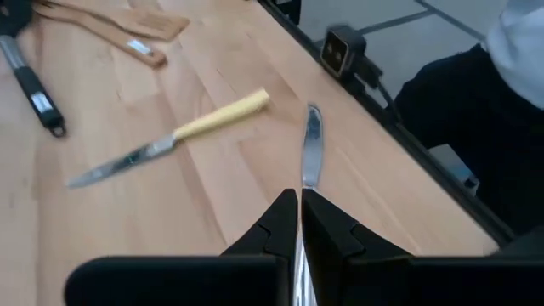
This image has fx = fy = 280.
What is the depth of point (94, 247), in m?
0.221
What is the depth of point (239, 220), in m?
0.235
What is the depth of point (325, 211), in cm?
8.3
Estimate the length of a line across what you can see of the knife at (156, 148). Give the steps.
Physical span ~ 21.1 cm
Endpoints: (75, 187), (268, 95)
Span in pixels = sqrt((268 - 75)**2 + (187 - 95)**2) = 214 px
